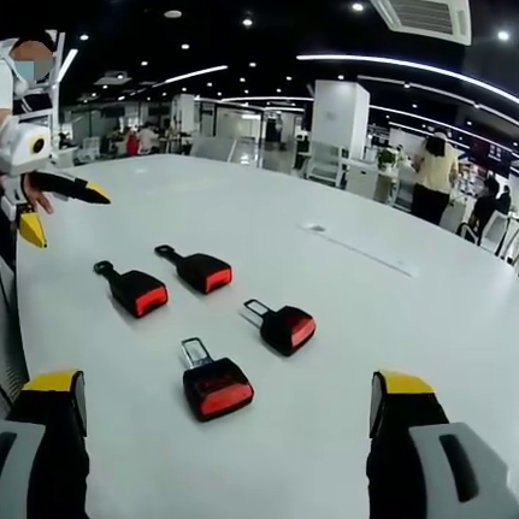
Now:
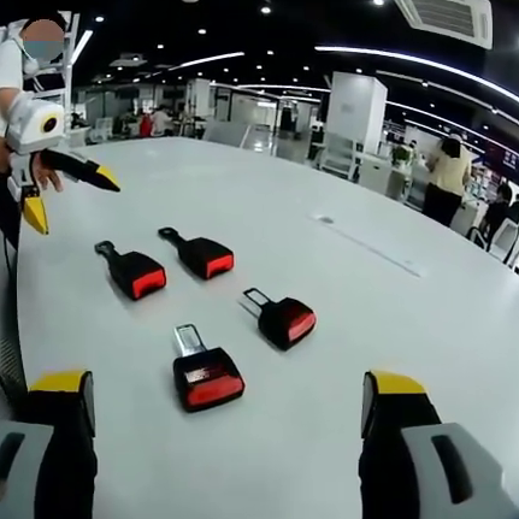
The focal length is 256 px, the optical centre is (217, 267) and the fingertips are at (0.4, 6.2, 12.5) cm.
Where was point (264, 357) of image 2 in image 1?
[268, 363]
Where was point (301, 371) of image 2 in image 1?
[305, 375]
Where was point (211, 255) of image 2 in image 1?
[209, 270]
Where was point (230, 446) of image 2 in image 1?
[244, 451]
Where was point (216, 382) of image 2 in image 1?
[226, 391]
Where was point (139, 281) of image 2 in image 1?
[141, 298]
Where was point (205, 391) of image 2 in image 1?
[216, 400]
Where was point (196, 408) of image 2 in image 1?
[209, 417]
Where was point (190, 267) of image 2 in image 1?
[190, 283]
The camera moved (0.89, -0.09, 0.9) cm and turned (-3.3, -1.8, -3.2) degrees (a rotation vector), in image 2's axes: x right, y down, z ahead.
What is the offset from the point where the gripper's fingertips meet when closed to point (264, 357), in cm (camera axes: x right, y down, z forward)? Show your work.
Match in image 1: (268, 363)
Lens distortion: small
Without the rotation = (268, 363) rotated by (3.3, 1.8, 3.2) degrees = (270, 350)
Disparity in y = 350 − 357 = -7 px, too small to triangulate
Depth ≈ 24.8 cm
Right of the camera ≈ 4.8 cm
Down from the camera ≈ 9.2 cm
From the fingertips = (right, down, depth) − fingertips = (4.8, 9.2, 24.8) − (0.4, 6.2, 12.5) = (4.4, 3.0, 12.3) cm
Between the fingers? no
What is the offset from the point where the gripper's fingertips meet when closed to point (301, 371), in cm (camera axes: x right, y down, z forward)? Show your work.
Match in image 1: (305, 375)
Lens distortion: too large to triangulate
Depth ≈ 23.4 cm
Right of the camera ≈ 8.6 cm
Down from the camera ≈ 10.6 cm
From the fingertips = (right, down, depth) − fingertips = (8.6, 10.6, 23.4) − (0.4, 6.2, 12.5) = (8.2, 4.4, 10.9) cm
Between the fingers? no
